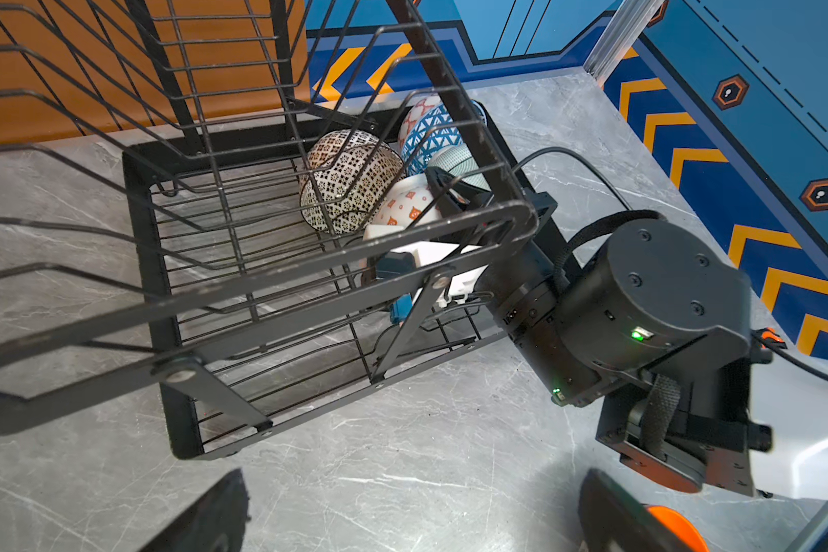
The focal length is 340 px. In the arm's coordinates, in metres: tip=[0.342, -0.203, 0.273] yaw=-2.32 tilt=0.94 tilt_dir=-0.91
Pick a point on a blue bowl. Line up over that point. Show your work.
Blue bowl: pixel (433, 141)
Where the gripper would land: (352, 479)
Error right in the picture: about 0.059 m
Error up in the picture: about 0.311 m
Picture right, in the arm's axes = (cos(yaw), sin(yaw)) = (cos(-2.32), sin(-2.32)) = (-0.681, -0.732)
Picture up, in the arm's axes = (-sin(yaw), cos(yaw)) = (0.732, -0.681)
Move = error right * picture right + error up * picture up = 0.059 * (-0.681, -0.732) + 0.311 * (0.732, -0.681) = (0.187, -0.255) m
Target = tip + move = (0.342, -0.203) + (0.187, -0.255) = (0.529, -0.458) m
Length of the move = sqrt(0.187^2 + (-0.255)^2) = 0.316 m
Already lined up (within 0.02 m)? 0.316 >= 0.02, so no
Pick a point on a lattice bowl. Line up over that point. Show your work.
Lattice bowl: pixel (347, 178)
Where the gripper would land: (352, 479)
Error right in the picture: about -0.030 m
Error up in the picture: about 0.245 m
Picture right, in the arm's axes = (cos(yaw), sin(yaw)) = (cos(-2.32), sin(-2.32)) = (-0.681, -0.732)
Picture up, in the arm's axes = (-sin(yaw), cos(yaw)) = (0.732, -0.681)
Move = error right * picture right + error up * picture up = -0.030 * (-0.681, -0.732) + 0.245 * (0.732, -0.681) = (0.200, -0.145) m
Target = tip + move = (0.342, -0.203) + (0.200, -0.145) = (0.542, -0.348) m
Length of the move = sqrt(0.200^2 + (-0.145)^2) = 0.247 m
Already lined up (within 0.02 m)? 0.247 >= 0.02, so no
